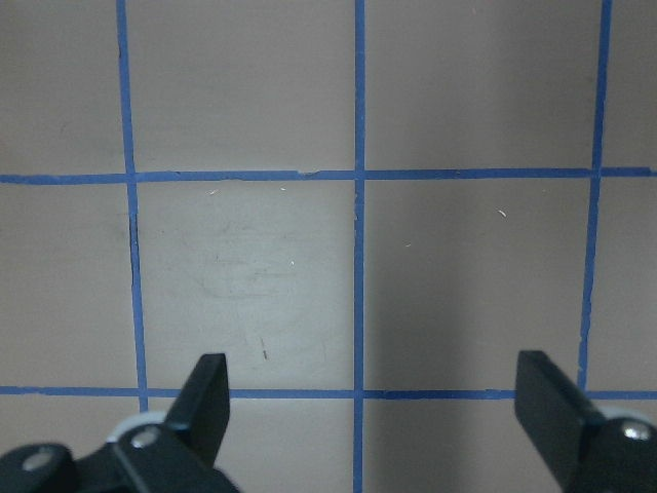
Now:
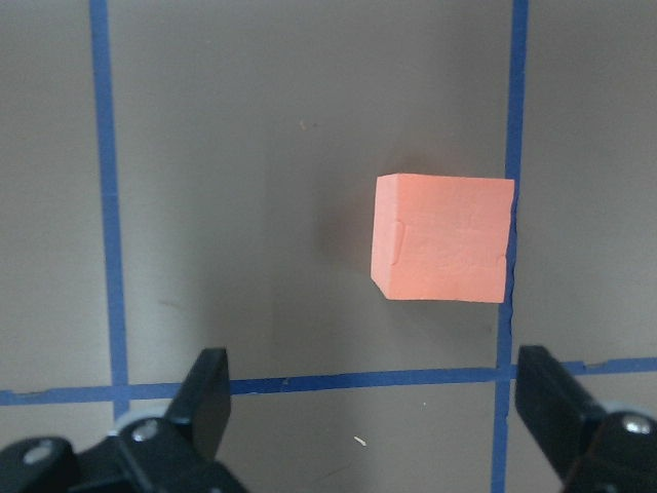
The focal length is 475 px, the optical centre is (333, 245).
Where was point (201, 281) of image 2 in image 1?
[432, 123]
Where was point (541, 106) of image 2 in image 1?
[624, 27]
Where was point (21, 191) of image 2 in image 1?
[343, 74]
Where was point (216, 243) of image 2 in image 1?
[441, 102]
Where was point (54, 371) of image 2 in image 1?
[353, 171]
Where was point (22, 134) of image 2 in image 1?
[345, 43]
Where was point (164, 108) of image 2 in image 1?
[418, 29]
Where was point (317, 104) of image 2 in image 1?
[498, 26]
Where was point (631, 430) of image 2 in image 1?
on the gripper
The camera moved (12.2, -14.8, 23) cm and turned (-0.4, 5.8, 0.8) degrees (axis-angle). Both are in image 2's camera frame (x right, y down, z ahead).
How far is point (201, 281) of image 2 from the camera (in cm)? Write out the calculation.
Match in image 1: (432, 123)
Lens distortion: small
Without the rotation = (432, 123) rotated by (0.4, -5.8, -0.8) degrees = (381, 120)
Shift in x = 381 - 201 = 180 px
Pixels from centre = 381 - 333 = 48 px
Depth = (focal length * move right - pixels from centre * move ahead) / shift = (475 * 12.2 - 48 * 23) / 180 = (5795 - 1104) / 180 = 4691 / 180 = 26.1 cm
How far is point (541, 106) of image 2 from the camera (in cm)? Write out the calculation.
Match in image 1: (624, 27)
Lens distortion: small
Without the rotation = (624, 27) rotated by (0.4, -5.8, -0.8) degrees = (559, 31)
Shift in y = 31 - 106 = -75 px
Pixels from centre = 31 - 245 = -214 px
Depth = (focal length * move down - pixels from centre * move ahead) / shift = (475 * (-14.8) - (-214) * 23) / (-75) = (-7030 - (-4922)) / (-75) = -2108 / (-75) = 28.1 cm
